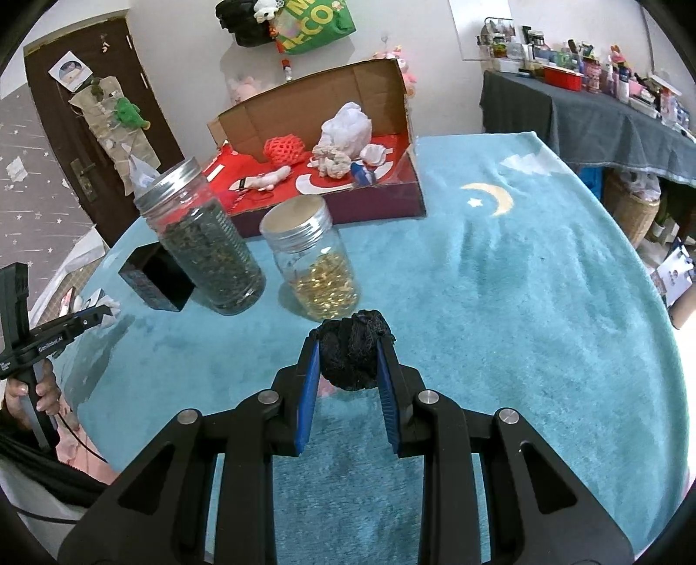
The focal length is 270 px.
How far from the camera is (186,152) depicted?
4.768ft

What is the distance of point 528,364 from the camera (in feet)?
0.395

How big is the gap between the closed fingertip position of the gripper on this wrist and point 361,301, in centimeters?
6.5

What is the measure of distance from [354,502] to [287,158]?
16.79 inches

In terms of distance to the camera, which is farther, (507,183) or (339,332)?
(507,183)

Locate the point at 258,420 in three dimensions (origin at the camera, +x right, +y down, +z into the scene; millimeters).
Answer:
(-25, 40, 65)

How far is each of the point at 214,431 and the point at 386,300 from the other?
0.142 meters

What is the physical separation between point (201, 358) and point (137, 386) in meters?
0.091

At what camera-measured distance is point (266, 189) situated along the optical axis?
358 mm

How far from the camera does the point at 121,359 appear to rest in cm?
21.8

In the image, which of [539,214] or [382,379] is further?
[539,214]

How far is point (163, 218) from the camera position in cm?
14.8

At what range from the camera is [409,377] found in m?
0.090

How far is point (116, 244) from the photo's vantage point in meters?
0.534

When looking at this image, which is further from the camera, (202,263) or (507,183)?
(507,183)

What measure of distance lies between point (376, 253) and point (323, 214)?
88 mm

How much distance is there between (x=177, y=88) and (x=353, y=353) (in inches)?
72.87

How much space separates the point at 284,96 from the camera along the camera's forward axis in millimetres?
384

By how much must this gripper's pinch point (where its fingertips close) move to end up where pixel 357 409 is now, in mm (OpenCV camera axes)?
(6, 37, 7)

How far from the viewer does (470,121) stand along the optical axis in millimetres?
1045

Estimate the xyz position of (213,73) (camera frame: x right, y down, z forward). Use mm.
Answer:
(-730, -1131, 1028)

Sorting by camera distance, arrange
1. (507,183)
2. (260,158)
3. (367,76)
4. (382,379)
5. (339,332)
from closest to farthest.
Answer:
(382,379) < (339,332) < (507,183) < (367,76) < (260,158)

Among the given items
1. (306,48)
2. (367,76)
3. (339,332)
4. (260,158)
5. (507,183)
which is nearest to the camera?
(339,332)

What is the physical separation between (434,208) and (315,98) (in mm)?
309

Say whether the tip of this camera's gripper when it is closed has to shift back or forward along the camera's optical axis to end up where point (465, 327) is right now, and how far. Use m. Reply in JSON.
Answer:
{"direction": "forward", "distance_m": 0.023}

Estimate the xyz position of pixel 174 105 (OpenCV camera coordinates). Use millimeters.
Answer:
(-1088, -1092, 1180)

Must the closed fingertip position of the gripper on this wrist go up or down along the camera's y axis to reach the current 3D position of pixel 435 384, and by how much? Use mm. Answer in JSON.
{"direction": "down", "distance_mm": 23}
